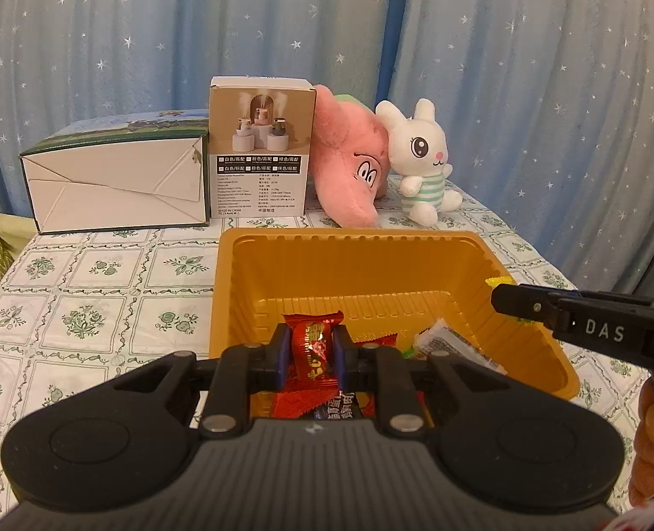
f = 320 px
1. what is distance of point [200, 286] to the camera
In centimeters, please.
31.2
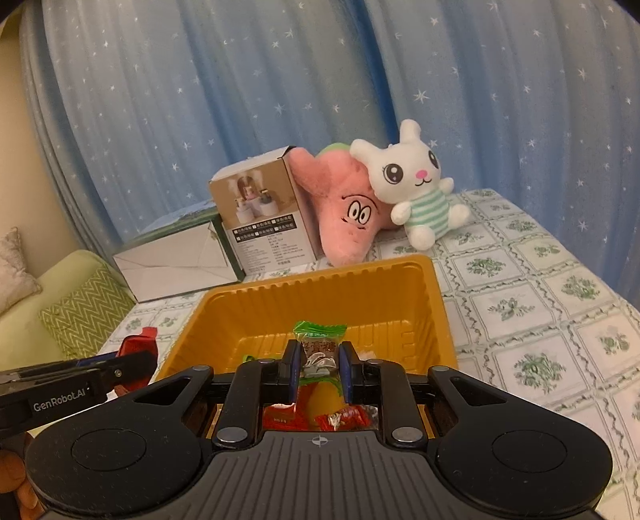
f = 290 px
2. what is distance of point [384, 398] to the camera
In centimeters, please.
7.3
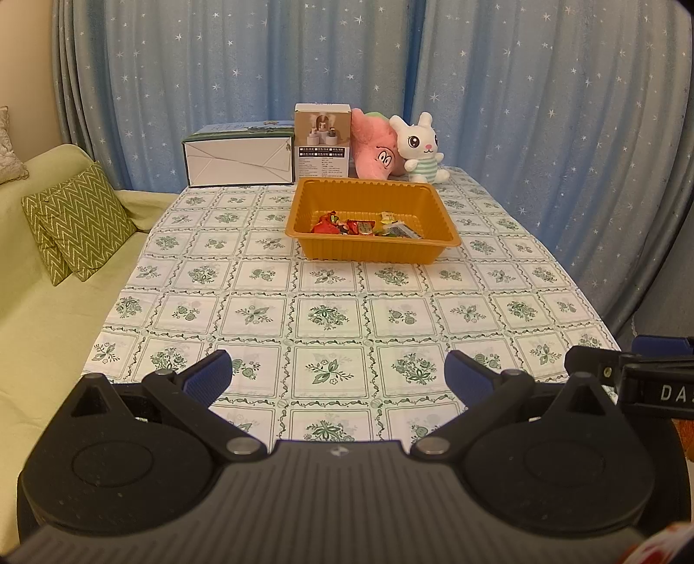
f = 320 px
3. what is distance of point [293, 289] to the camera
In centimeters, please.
47.9
